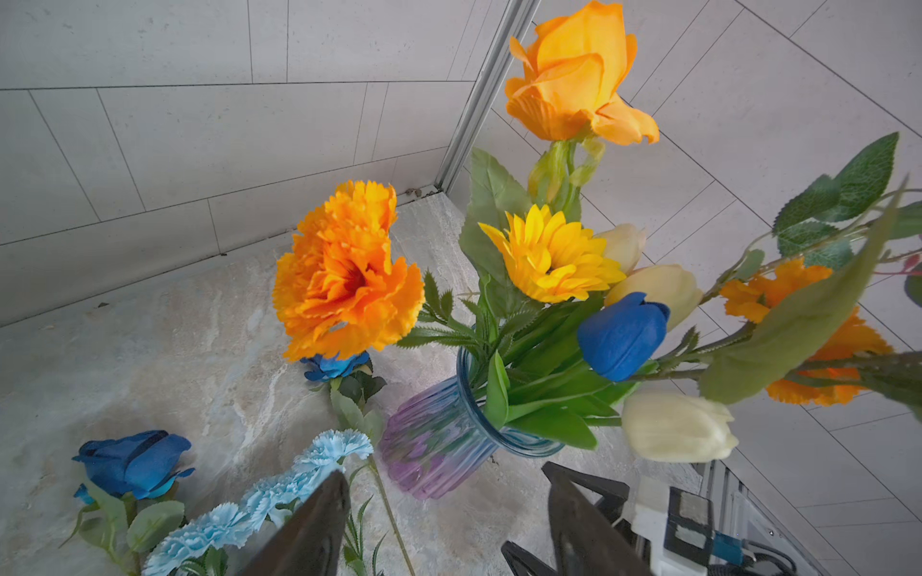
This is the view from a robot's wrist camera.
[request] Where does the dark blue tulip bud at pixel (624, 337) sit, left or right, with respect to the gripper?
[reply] right
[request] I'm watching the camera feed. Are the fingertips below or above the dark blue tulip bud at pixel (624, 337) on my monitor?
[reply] below
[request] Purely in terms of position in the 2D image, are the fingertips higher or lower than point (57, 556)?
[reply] higher
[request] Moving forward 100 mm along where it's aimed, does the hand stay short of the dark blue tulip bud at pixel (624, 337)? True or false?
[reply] false
